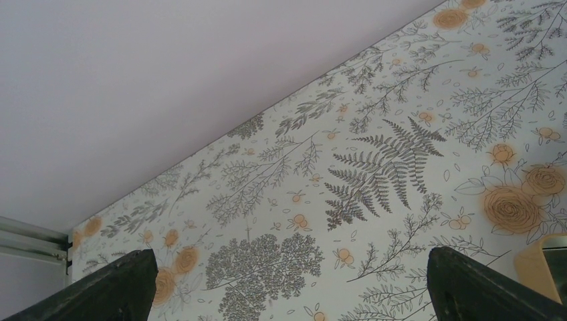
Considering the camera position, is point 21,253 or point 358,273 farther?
point 21,253

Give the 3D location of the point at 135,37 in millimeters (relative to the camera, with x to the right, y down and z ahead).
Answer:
(-157, -128, 302)

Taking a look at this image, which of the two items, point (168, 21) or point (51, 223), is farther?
point (51, 223)

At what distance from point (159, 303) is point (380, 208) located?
0.855ft

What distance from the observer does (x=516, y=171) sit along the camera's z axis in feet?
0.876

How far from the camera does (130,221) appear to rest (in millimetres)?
390

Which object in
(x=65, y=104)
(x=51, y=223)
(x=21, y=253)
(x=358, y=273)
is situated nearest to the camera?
(x=358, y=273)

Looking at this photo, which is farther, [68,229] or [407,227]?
[68,229]

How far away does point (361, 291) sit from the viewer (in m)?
0.260

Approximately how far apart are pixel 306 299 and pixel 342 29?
33.1cm

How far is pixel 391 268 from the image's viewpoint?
26.1cm

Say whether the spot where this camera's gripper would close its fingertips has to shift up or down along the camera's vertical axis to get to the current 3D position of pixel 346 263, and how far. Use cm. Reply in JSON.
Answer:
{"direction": "down", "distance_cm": 6.4}

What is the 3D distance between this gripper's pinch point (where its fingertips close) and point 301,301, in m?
0.203

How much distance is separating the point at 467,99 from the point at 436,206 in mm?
132

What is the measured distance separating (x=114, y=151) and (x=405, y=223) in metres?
0.361

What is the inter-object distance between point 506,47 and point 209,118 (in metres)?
0.377

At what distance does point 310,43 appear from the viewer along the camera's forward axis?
38.2 cm

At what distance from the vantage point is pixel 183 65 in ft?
1.117

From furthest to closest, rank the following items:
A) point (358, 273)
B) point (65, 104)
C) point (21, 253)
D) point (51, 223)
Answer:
point (51, 223) → point (21, 253) → point (65, 104) → point (358, 273)

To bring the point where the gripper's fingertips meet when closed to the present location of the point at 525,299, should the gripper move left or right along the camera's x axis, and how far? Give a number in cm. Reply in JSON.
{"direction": "right", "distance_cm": 4.8}

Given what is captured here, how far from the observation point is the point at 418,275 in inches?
9.90

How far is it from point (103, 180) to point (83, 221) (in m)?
0.079

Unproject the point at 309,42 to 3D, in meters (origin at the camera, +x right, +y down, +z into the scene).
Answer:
(0.033, -0.155, 0.381)

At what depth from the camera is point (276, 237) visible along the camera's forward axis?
31.1 centimetres

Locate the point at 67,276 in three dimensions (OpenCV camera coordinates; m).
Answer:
(-0.306, 0.164, 0.403)

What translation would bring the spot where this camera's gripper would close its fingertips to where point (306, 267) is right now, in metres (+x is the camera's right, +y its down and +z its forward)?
(0.020, 0.072, 0.191)

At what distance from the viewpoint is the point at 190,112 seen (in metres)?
0.383
